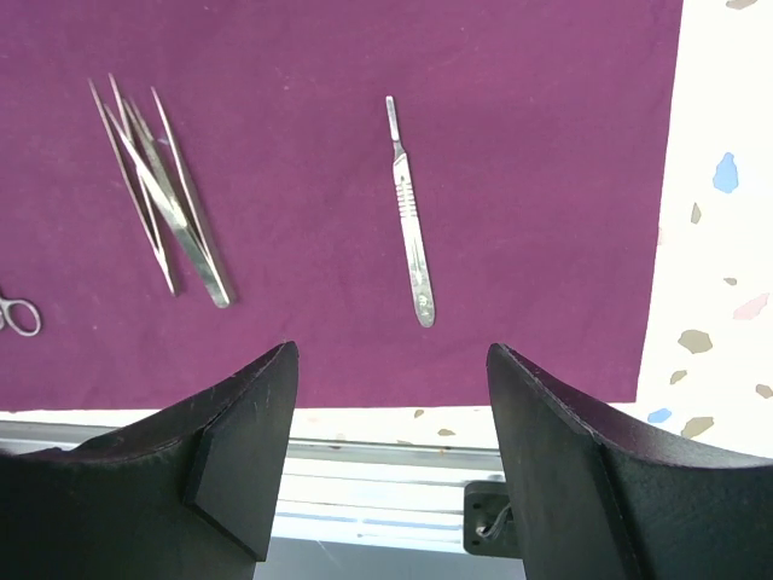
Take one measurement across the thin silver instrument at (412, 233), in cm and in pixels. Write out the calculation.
Actual size ≈ 13.6 cm
Opposite edges: (390, 95), (427, 327)
Apparent size = √((427 − 390)² + (327 − 95)²) = 235 px
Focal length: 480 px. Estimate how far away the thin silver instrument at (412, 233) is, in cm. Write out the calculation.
Depth = focal length × actual size ÷ apparent size = 480 × 13.6 ÷ 235 = 27.8 cm
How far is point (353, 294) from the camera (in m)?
0.298
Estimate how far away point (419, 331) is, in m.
0.304
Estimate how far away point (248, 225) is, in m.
0.286
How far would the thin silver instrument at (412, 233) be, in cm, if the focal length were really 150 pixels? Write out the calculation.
Depth = focal length × actual size ÷ apparent size = 150 × 13.6 ÷ 235 = 8.7 cm
